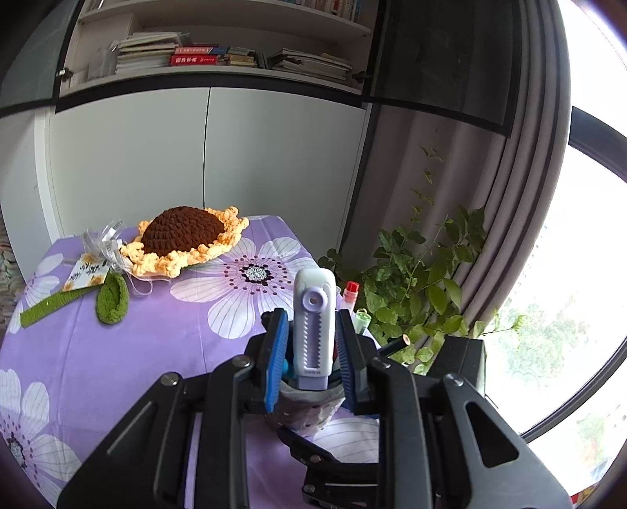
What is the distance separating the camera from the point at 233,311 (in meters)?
0.29

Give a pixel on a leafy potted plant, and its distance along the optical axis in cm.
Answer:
[415, 282], 53.5 cm

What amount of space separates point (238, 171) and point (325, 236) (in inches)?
17.15

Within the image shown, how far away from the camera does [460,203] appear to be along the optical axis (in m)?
0.58

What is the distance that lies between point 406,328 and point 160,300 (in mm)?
565

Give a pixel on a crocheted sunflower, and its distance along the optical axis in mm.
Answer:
(183, 243), 289 mm

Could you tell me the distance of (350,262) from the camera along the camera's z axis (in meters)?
1.05

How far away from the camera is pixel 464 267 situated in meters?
0.59

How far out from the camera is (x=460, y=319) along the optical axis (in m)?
0.53

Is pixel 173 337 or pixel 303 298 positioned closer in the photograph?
pixel 303 298

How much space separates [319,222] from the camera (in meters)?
0.90

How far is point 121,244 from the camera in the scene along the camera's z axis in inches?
10.48

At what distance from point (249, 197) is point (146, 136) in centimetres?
37.4

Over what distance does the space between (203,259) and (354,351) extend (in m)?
0.25

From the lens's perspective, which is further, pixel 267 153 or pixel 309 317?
pixel 267 153

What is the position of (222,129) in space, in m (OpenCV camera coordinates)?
(-0.253, -0.346, 0.560)

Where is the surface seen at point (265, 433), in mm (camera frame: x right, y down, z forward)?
(-45, 160, 170)

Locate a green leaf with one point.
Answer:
(113, 298)

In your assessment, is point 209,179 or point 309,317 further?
point 209,179

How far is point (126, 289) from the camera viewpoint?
0.23m
